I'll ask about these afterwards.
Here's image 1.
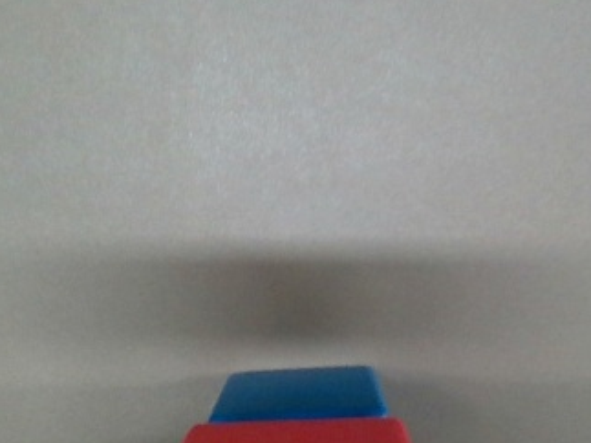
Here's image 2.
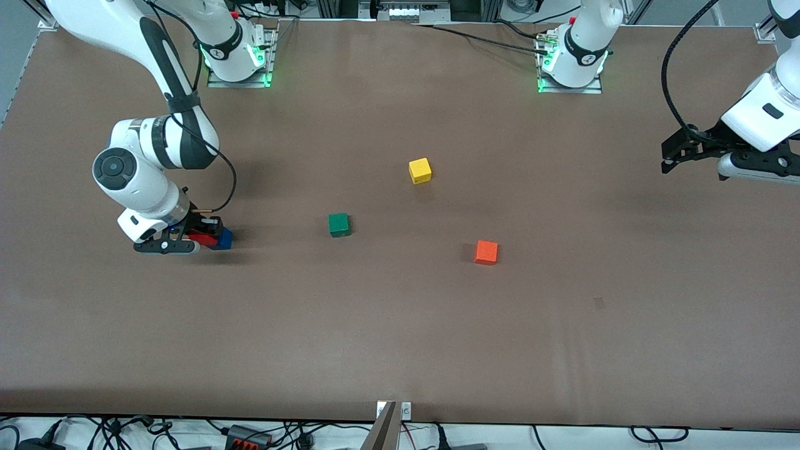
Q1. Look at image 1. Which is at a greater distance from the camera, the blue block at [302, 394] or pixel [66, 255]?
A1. Pixel [66, 255], it's more distant.

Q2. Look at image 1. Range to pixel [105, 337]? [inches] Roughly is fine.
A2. It's about 9 inches away.

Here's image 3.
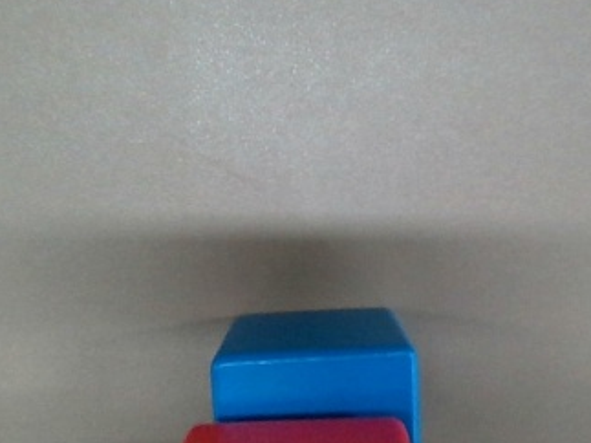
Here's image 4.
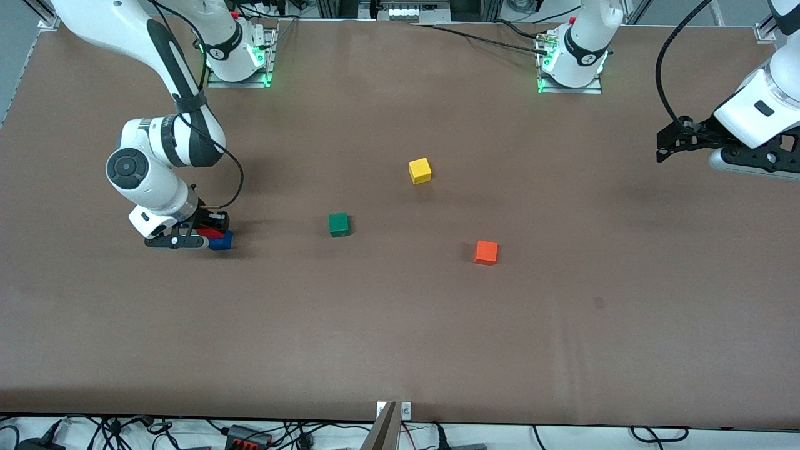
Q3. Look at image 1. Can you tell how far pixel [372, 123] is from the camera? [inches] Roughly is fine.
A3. Around 9 inches.

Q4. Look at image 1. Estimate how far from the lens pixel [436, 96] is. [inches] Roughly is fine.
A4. About 9 inches from the camera.

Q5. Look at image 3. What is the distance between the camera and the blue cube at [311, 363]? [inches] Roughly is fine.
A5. Around 7 inches.

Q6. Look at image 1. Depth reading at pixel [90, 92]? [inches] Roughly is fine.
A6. That's 9 inches.

